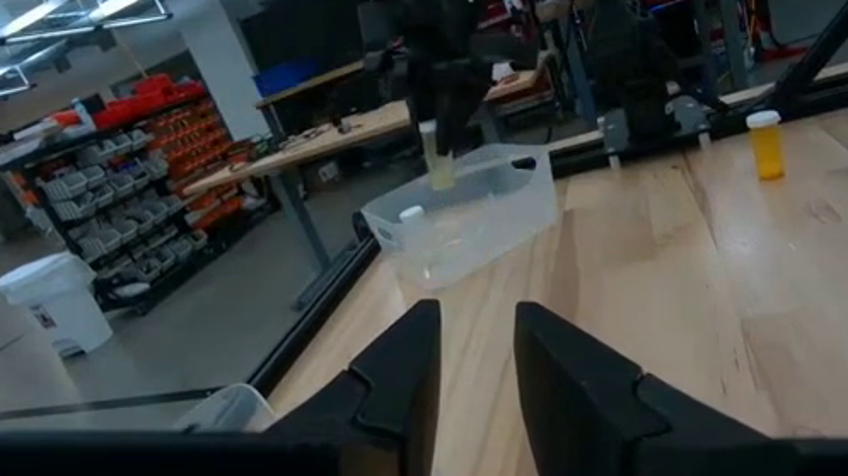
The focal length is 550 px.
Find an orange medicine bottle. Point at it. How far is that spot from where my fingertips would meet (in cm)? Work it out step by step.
Where the fingertips would meet: pixel (488, 332), depth ≈ 11.0 cm
Orange medicine bottle: pixel (765, 121), depth ≈ 51.1 cm
Forward = object depth − fingertip depth = 51.1 − 11.0 = 40.1 cm
Right of the fingertips ≈ 29.5 cm
Down from the fingertips ≈ -12.5 cm
Straight-line distance = √(forward² + right² + down²) = √(40.1² + 29.5² + (-12.5)²) = 51.3 cm
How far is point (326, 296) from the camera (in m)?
0.623
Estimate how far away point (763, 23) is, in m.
3.476
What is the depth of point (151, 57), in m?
5.395
